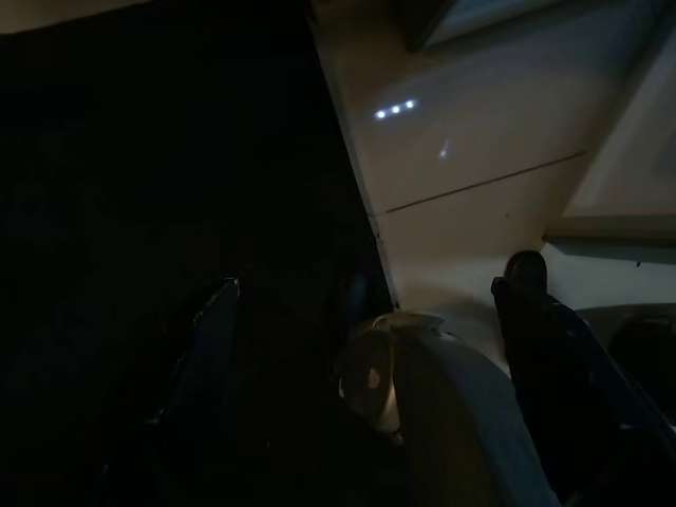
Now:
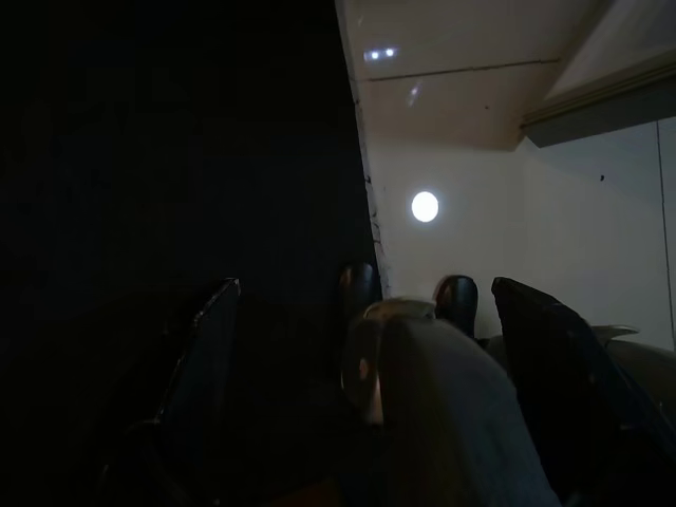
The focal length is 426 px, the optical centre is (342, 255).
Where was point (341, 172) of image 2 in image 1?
[369, 300]
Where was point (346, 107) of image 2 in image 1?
[367, 240]
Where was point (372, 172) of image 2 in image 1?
[398, 295]
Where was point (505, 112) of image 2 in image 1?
[525, 218]
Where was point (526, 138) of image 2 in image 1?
[551, 244]
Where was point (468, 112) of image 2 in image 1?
[487, 224]
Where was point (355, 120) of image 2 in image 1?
[376, 251]
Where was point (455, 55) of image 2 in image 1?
[467, 172]
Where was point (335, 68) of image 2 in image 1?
[351, 206]
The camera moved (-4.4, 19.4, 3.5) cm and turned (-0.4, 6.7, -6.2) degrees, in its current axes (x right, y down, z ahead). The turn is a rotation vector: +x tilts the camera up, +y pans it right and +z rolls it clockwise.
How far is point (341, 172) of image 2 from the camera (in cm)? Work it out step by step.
Same point in image 1: (369, 300)
Lens distortion: small
Without the rotation = (369, 300) rotated by (0.4, -6.7, 6.2) degrees = (314, 297)
Disparity in y = 297 - 172 = 125 px
Pixels from centre = 297 - 255 = 42 px
Depth = (focal length × move down - pixels from centre × move ahead) / disparity = (426 × 19.4 - 42 × 3.5) / 125 = (8264.4 - 147) / 125 = 8117.4 / 125 = 64.9 cm
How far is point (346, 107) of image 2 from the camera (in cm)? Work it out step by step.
Same point in image 1: (367, 240)
Lens distortion: small
Without the rotation = (367, 240) rotated by (0.4, -6.7, 6.2) degrees = (319, 237)
Disparity in y = 237 - 107 = 130 px
Pixels from centre = 237 - 255 = -18 px
Depth = (focal length × move down - pixels from centre × move ahead) / disparity = (426 × 19.4 - (-18) × 3.5) / 130 = (8264.4 - (-63)) / 130 = 8327.4 / 130 = 64.1 cm
